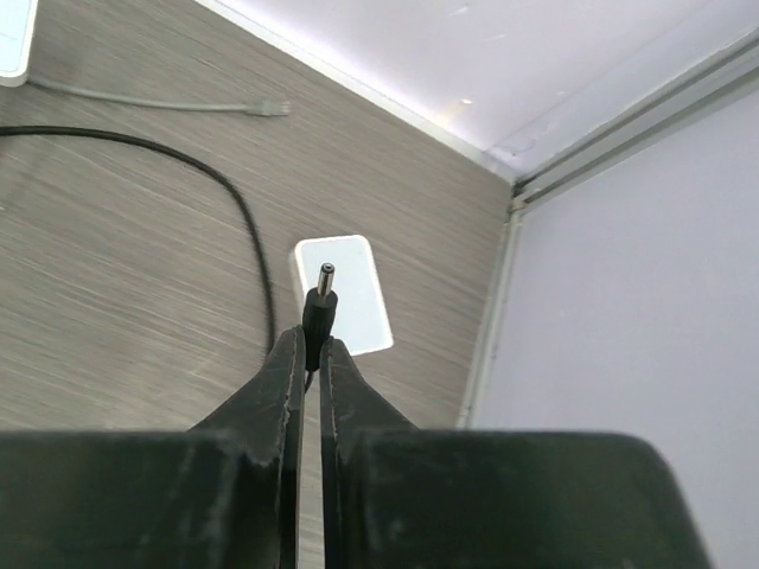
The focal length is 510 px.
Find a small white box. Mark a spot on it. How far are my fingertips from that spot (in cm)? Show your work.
Where the fingertips would meet: at (313, 344), depth ≈ 14.9 cm
Small white box: at (361, 328), depth ≈ 44.0 cm
Ahead = object depth − fingertip depth = 44.0 − 14.9 = 29.1 cm
Right of the fingertips ≈ 3.4 cm
Down from the fingertips ≈ 2.0 cm
Total distance = √(ahead² + right² + down²) = √(29.1² + 3.4² + 2.0²) = 29.4 cm
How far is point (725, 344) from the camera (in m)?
0.334
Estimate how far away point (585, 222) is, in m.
0.508
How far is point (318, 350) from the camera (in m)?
0.131
